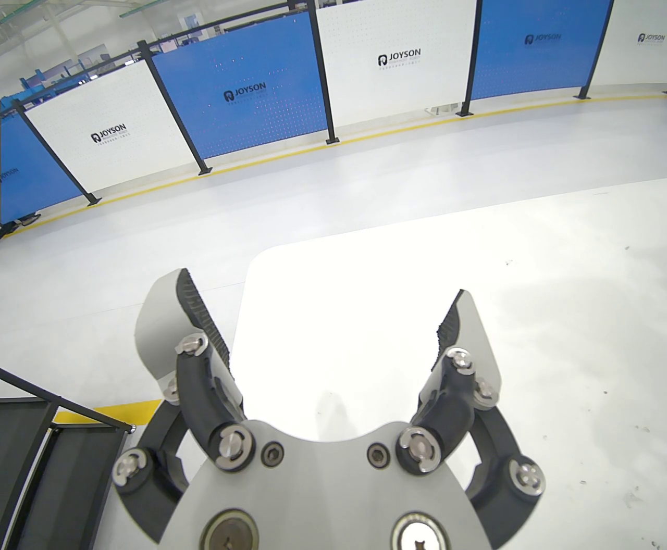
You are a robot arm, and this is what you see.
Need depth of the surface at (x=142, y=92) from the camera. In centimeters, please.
216.4
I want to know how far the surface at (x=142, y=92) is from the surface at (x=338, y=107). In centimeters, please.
187.6
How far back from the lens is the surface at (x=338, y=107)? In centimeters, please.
254.5
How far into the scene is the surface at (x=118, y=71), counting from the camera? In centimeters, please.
201.2
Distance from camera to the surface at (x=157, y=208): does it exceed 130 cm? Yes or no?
Yes.
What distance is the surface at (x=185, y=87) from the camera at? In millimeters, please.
2223
